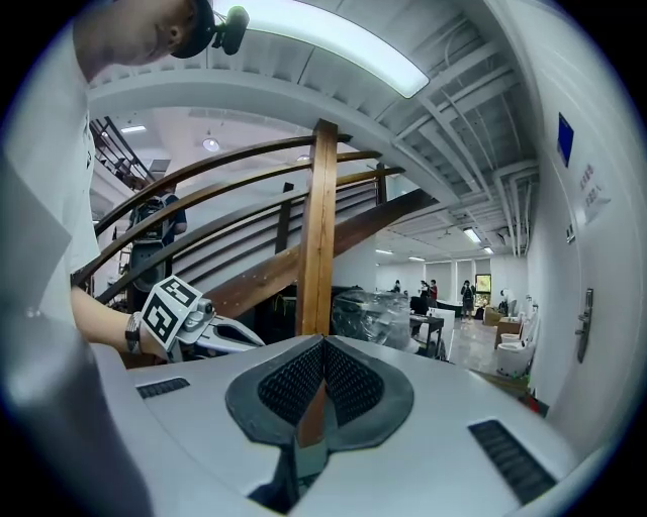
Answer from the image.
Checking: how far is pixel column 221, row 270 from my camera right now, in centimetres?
182.5 cm
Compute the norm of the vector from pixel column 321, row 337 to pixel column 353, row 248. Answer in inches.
103.6 in
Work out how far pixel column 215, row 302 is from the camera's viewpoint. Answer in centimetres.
68.9 cm
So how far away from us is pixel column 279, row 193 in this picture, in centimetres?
223.3 cm
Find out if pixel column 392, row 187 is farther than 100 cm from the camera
yes
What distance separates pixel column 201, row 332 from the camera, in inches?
6.9 in
